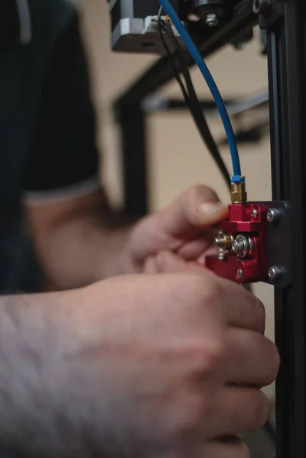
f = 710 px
Operator: Need depth of the metal bracket at (279, 243) from the camera. Answer in a sentence.
Robot: Judging by eye, the metal bracket at (279, 243) is 379 mm from the camera.
